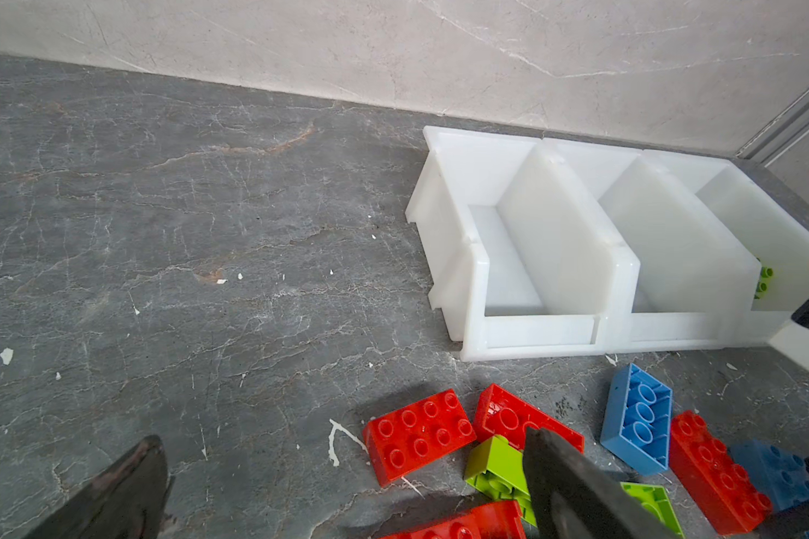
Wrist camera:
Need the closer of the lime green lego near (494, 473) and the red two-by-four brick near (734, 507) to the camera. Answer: The lime green lego is closer.
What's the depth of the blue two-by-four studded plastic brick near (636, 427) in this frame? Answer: That's 25.6 centimetres.
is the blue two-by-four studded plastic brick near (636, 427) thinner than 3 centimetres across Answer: nope
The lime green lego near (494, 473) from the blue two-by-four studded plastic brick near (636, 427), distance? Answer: 13.0 centimetres
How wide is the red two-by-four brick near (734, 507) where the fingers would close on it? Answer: Just about 3.7 centimetres.
